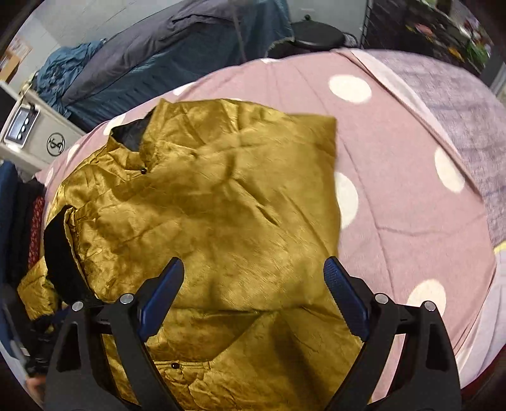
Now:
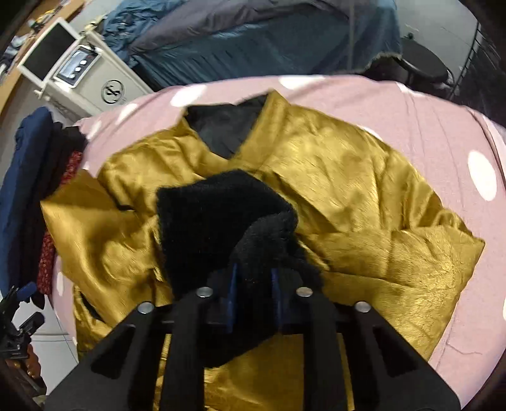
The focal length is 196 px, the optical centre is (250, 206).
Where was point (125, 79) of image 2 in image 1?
[64, 130]
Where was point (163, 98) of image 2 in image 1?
[97, 132]
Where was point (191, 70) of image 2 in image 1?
[117, 107]
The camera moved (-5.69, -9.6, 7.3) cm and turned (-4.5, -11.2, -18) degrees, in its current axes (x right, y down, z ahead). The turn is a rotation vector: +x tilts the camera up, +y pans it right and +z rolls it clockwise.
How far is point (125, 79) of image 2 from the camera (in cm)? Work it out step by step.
In image 1: (64, 130)
Lens distortion: too large to triangulate
Depth by eye ~ 78.5 cm
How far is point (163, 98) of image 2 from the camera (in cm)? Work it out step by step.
In image 1: (97, 132)
Lens distortion: too large to triangulate
Depth by eye ~ 29.8 cm
